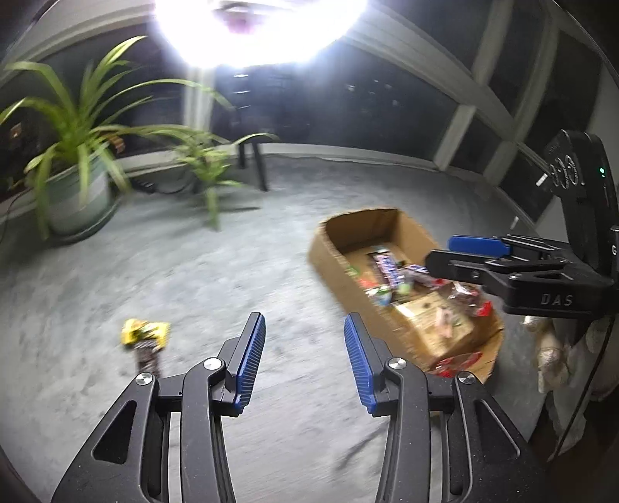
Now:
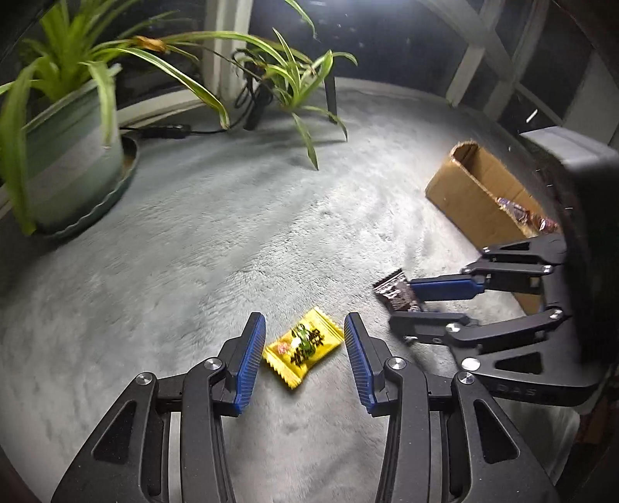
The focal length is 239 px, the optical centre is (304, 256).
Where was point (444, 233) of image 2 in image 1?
[305, 293]
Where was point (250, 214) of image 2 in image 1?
[158, 256]
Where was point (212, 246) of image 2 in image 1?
[131, 270]
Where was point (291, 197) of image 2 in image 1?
[185, 250]
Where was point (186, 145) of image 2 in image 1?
[149, 200]
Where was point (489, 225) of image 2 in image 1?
[346, 290]
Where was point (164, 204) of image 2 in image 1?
[120, 239]
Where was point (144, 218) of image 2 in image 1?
[107, 245]
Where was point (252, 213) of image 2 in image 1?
[160, 256]
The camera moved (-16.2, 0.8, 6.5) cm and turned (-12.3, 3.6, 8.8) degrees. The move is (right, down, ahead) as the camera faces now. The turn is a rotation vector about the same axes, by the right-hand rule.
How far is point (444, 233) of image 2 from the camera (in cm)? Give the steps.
In image 1: (305, 293)
Lens distortion: too large to triangulate
Estimated depth ≈ 22.0 cm
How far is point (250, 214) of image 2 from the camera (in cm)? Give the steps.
In image 1: (158, 256)
Lens distortion: too large to triangulate
Estimated depth ≈ 18.4 cm
